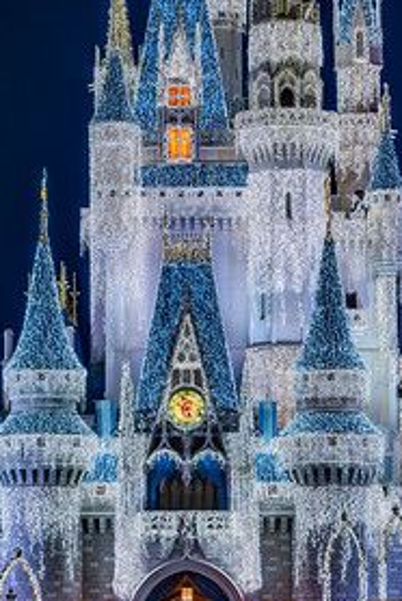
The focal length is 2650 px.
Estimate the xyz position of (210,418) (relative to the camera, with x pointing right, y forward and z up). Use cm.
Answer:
(29, 7997, -355)

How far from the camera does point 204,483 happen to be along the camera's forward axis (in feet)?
262

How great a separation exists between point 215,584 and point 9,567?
618cm

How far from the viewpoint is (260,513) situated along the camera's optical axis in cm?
7924

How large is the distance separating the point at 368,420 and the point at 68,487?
30.2ft

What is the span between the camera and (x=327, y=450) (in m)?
78.2

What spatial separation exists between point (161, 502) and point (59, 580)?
3976mm

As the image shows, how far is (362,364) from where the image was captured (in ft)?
262

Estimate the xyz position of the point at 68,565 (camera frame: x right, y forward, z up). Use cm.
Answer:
(-391, 7822, -779)

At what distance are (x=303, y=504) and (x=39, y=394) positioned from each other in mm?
8650

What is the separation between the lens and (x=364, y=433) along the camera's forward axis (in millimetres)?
78483

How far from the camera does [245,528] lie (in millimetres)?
78756

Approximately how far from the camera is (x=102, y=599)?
260 ft

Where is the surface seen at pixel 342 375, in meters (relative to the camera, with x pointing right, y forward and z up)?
(4.21, 78.87, -2.22)

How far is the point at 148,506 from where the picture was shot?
7923 cm

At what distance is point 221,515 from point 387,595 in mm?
5448

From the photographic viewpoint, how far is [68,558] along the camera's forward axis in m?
78.3

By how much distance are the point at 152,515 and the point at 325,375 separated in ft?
21.7
